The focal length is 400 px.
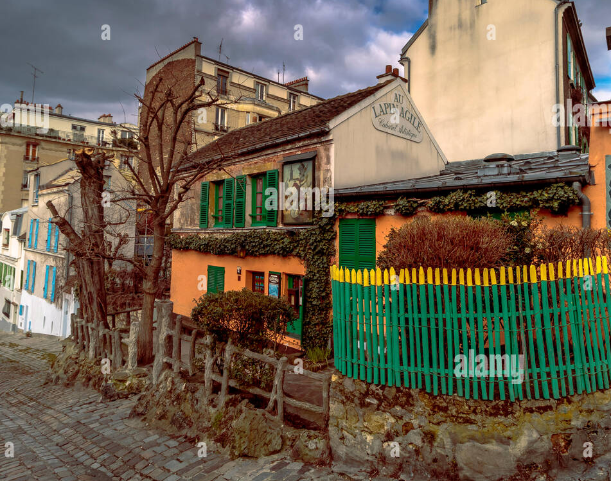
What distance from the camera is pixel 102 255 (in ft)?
34.6

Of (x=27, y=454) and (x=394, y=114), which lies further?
(x=394, y=114)

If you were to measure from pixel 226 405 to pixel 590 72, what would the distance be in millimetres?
23705

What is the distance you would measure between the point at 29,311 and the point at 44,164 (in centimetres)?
2190

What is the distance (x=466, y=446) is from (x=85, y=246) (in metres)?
10.6

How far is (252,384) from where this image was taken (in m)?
6.86

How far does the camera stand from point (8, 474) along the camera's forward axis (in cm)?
634

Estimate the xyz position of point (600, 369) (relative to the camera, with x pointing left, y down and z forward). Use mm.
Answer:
(-3361, 1470, 4668)

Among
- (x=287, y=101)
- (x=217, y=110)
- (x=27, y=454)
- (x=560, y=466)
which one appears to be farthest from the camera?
(x=287, y=101)

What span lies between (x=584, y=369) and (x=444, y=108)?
51.7 ft

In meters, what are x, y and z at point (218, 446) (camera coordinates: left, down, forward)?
(1.38, 3.23, 6.36)

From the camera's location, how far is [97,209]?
38.0 feet

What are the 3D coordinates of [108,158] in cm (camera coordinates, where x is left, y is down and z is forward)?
(603, -252, 1210)

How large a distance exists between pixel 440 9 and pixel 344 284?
17.8m

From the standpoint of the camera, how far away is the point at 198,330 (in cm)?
770

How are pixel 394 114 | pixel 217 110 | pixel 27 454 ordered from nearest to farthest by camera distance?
pixel 27 454, pixel 394 114, pixel 217 110

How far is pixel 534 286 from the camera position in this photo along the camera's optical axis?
4.59m

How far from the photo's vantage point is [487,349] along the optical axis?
478 centimetres

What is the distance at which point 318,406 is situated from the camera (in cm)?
600

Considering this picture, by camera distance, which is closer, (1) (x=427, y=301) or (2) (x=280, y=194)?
(1) (x=427, y=301)

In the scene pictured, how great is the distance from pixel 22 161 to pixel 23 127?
3583 mm

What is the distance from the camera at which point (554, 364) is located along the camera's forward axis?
15.0 ft

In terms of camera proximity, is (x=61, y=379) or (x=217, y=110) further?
(x=217, y=110)
